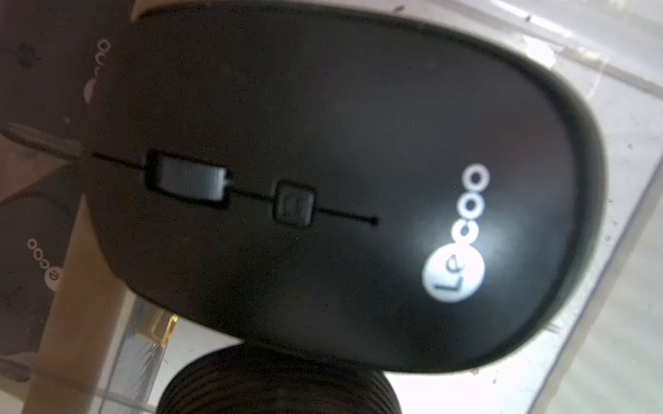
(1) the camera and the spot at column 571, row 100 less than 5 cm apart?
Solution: no
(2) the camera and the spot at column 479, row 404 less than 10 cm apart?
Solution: no
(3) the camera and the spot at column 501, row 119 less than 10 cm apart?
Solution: yes
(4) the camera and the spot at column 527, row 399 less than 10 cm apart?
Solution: no
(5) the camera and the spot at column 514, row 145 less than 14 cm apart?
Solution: yes
